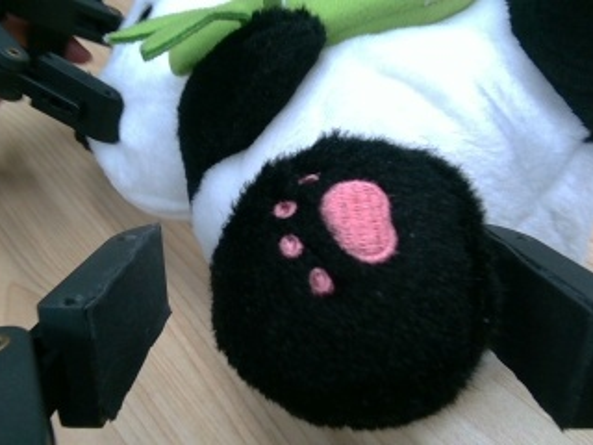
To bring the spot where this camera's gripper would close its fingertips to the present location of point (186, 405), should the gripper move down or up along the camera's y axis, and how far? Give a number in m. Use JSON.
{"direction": "down", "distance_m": 0.067}

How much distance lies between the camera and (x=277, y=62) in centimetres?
10.9

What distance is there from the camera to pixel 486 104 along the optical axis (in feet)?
0.342

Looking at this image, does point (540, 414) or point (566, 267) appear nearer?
point (566, 267)

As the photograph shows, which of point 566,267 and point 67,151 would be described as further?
point 67,151

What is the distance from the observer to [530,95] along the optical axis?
10.9 cm

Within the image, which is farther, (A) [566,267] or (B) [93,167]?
(B) [93,167]

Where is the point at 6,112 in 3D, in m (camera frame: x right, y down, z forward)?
(-0.234, -0.089, 0.315)

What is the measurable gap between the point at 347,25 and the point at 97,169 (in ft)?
0.667

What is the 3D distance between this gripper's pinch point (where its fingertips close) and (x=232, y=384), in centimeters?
8.4

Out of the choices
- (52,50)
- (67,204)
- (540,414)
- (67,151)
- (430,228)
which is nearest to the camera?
(430,228)

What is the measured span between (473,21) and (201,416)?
16.5cm

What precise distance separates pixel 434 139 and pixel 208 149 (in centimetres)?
6.3

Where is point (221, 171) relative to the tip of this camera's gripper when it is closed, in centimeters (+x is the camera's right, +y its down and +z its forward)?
(-2.7, -2.1, 0.5)

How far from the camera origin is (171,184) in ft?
0.546

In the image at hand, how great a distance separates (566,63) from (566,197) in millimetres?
35

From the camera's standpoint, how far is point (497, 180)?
10.4 centimetres

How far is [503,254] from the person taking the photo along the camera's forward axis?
79 mm

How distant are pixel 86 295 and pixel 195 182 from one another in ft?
0.212

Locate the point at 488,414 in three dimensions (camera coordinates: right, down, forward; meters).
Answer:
(0.069, 0.069, 0.146)

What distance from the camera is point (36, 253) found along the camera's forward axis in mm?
219

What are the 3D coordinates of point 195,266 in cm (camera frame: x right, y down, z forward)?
(-5.1, 2.2, 20.1)

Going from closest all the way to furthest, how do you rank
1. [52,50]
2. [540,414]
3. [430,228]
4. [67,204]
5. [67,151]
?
[430,228] < [540,414] < [52,50] < [67,204] < [67,151]

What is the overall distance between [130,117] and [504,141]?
0.447 ft

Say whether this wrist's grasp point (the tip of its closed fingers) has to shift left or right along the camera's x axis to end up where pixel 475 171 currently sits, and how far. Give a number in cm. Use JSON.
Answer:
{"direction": "right", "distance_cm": 4.0}

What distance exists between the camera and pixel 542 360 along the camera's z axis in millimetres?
71

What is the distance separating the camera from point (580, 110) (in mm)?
111
